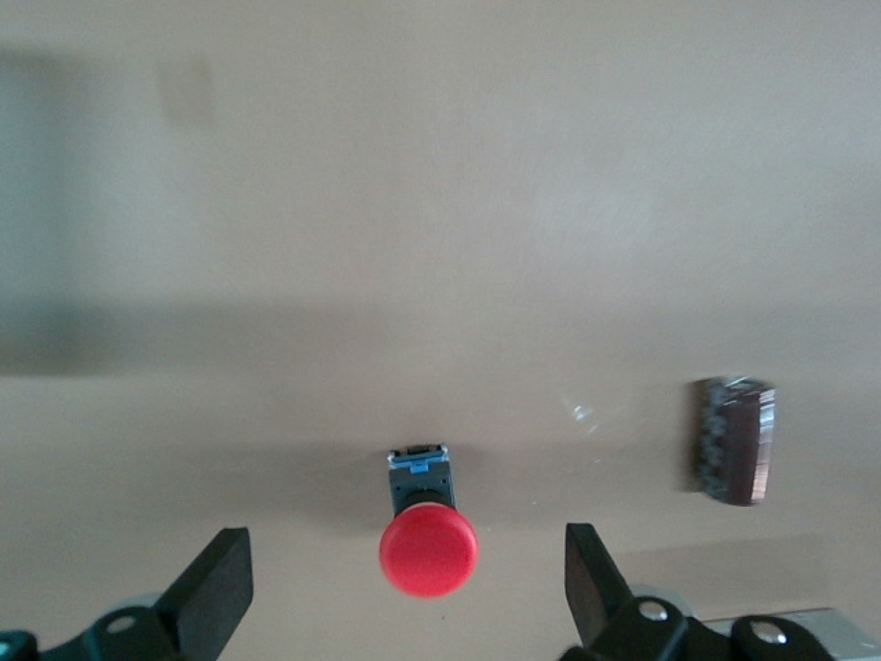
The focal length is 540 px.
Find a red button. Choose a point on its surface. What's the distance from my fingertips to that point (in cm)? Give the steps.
Where the fingertips would meet: at (411, 538), depth ≈ 16.4 cm
Red button: at (430, 543), depth ≈ 20.3 cm
Forward = object depth - fingertip depth = 20.3 - 16.4 = 3.9 cm
Right of the fingertips ≈ 0.5 cm
Down from the fingertips ≈ 1.7 cm
Straight-line distance = sqrt(forward^2 + right^2 + down^2) = sqrt(3.9^2 + 0.5^2 + 1.7^2) = 4.3 cm
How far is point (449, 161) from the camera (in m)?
0.255
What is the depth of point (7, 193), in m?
0.240
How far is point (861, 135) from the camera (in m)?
0.271
